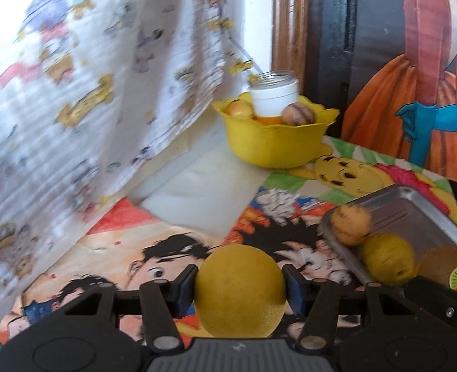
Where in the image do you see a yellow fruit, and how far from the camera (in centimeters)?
[239,290], 11.0 centimeters

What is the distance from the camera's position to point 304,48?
1.539 ft

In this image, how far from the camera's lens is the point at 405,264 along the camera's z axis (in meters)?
0.194

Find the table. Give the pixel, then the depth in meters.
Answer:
(203, 191), 0.383 meters

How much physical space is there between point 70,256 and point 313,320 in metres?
0.290

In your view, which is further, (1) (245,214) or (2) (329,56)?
(2) (329,56)

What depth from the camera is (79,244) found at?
26.8 centimetres

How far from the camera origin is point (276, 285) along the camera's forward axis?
0.116 m

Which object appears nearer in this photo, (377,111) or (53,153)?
(53,153)

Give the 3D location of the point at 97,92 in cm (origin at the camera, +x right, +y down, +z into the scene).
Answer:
(-12.2, -8.9, 19.9)

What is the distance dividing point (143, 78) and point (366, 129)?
2.205ft

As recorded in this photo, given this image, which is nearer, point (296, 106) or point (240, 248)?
point (240, 248)

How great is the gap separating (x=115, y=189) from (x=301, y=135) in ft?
0.885

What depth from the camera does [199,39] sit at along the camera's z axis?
0.335 meters

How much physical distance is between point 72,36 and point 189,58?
194 millimetres

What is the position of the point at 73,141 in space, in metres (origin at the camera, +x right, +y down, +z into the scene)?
(-0.139, -0.043, 0.192)

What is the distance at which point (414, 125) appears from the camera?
598mm

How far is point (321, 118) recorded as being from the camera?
0.438 metres

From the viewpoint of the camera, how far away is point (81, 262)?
0.251 m
